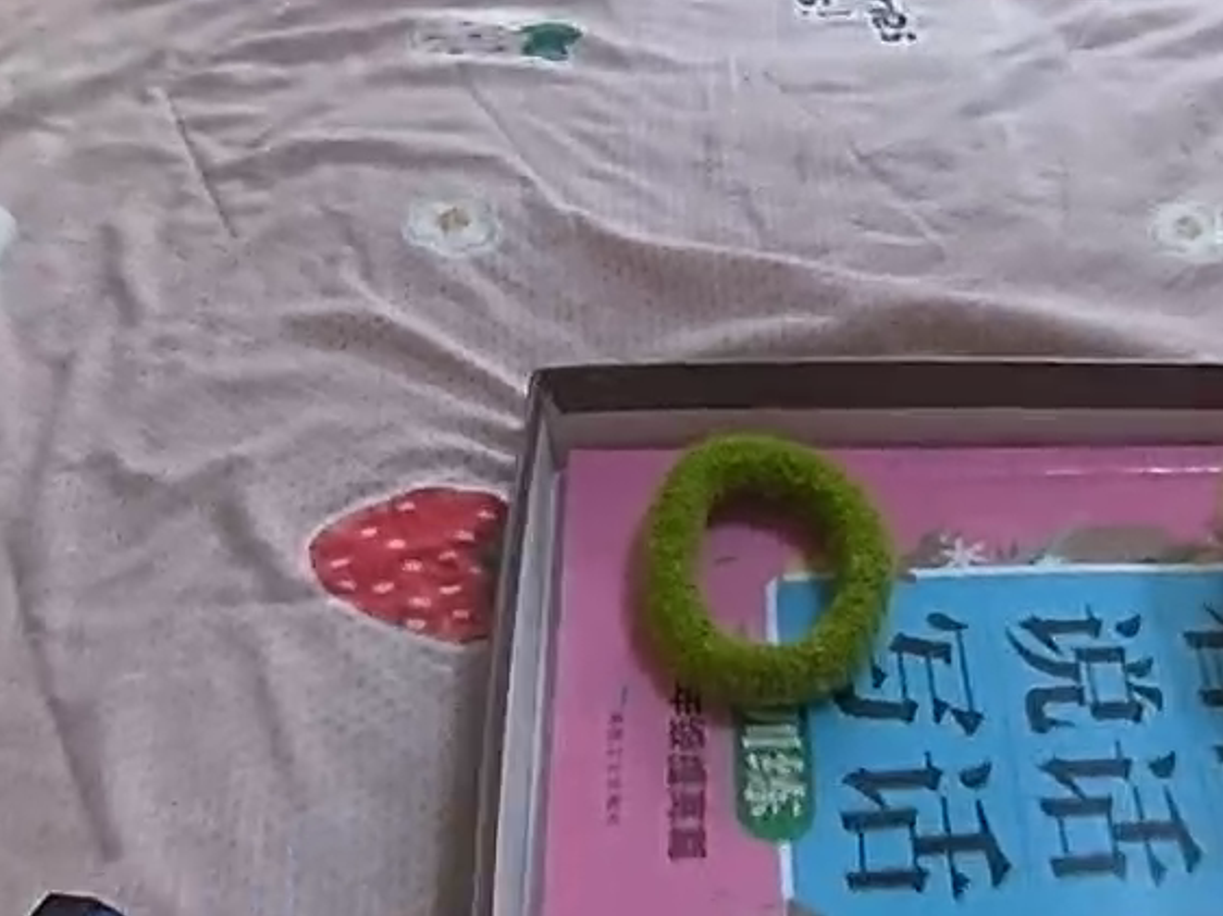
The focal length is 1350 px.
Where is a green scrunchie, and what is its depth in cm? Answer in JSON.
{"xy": [747, 466], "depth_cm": 37.6}
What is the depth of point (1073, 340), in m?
0.433
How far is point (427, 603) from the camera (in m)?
0.373
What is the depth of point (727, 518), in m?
0.389
